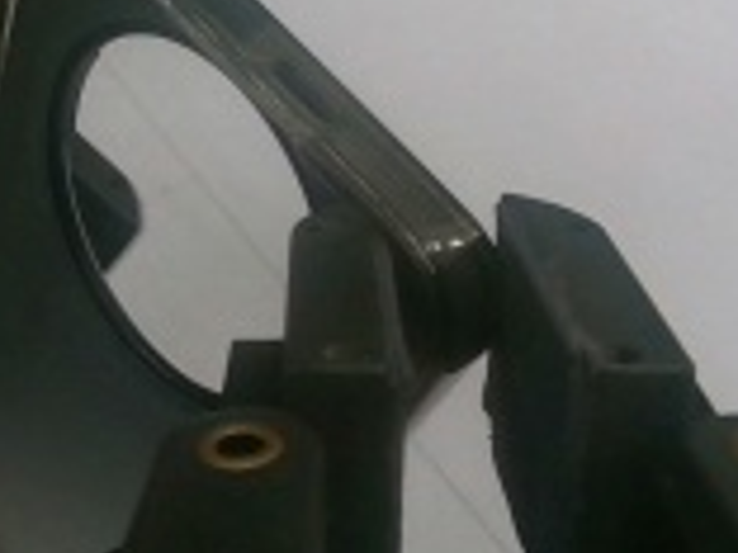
In the comparison between the point at <238, 120> and the case at <7, 380>, the closer to the camera is the case at <7, 380>.
Between the point at <357, 44> and the point at <101, 399>, the one more in the foreground is the point at <101, 399>.
Measured in 3D, the distance from the point at <598, 399> to the case at <7, 380> is 126 millimeters.
Measured point to point, the point at <238, 120> and the point at <172, 295> are 76 millimeters apart.
The point at <678, 328> sits 306 millimeters from the camera.
Along the camera's viewing axis, the point at <78, 30> is 129 millimeters out.
